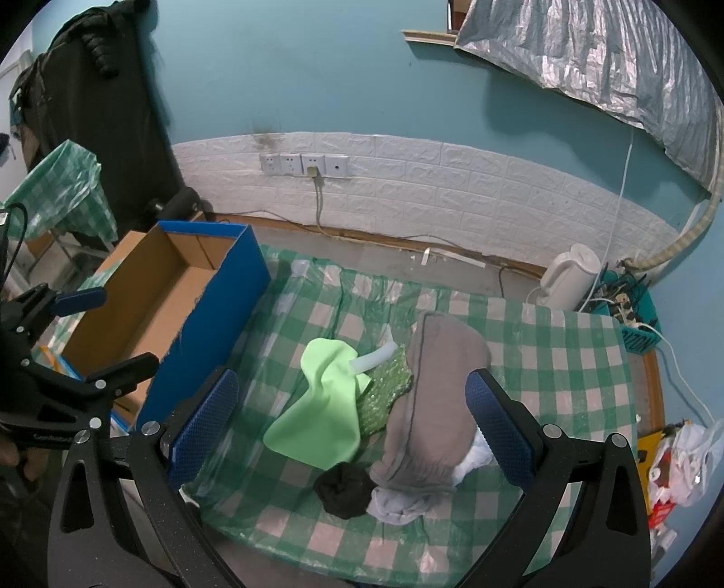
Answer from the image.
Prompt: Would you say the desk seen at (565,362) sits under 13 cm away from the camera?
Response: no

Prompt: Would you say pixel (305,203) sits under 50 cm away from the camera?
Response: no

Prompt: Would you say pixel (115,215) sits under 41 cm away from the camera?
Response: no

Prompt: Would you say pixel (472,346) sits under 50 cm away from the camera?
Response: yes

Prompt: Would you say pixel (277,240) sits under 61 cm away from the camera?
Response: no

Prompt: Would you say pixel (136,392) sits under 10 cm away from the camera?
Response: no

